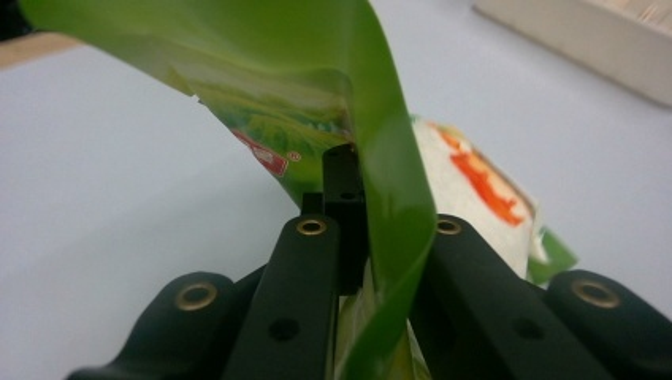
Operator: what is distance of the surface at <119, 231> to the camera
[centimeters] No need to be exact. Spell it out.
Robot: Nineteen centimetres
Operator: Which is nearer to the camera, would you say: the surface at <113, 211> or the surface at <604, 285>?
Robot: The surface at <604, 285>
Operator: Could you estimate how much farther the surface at <119, 182> is from the camera than the surface at <609, 287> in centimeters? No need to be exact. Spell it out.
Robot: Fifteen centimetres
Operator: Find the real distance, not the image one, between the surface at <170, 312> and the surface at <113, 211>. [centimeters] No need to be exact. Spell it out.
Robot: Eighteen centimetres
Operator: For my depth test, please say which of the surface at <170, 312> and the surface at <178, 212> is the farther object.
Robot: The surface at <178, 212>
Operator: Please compute the straight-line distance between the surface at <609, 287> and the surface at <119, 182>. [centimeters] No need to be exact. Spell it out.
Robot: Twenty-four centimetres
Operator: How far apart are the surface at <119, 231> and the surface at <604, 285> in real space, point to point in centimeters? No need to be exact. Spell it out.
Robot: Twenty-two centimetres
